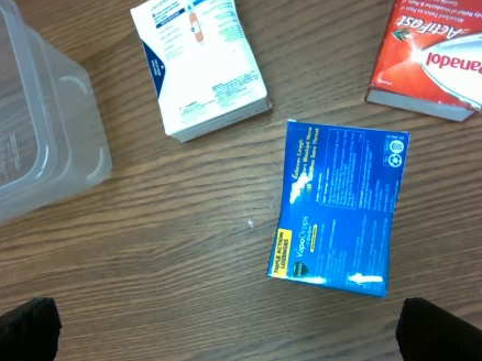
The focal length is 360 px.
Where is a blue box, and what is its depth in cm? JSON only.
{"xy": [342, 205], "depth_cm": 23.8}
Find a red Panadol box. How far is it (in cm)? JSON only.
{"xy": [441, 50], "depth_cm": 23.3}
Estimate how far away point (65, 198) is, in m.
0.322
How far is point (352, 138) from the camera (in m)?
0.243
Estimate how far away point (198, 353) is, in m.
0.288
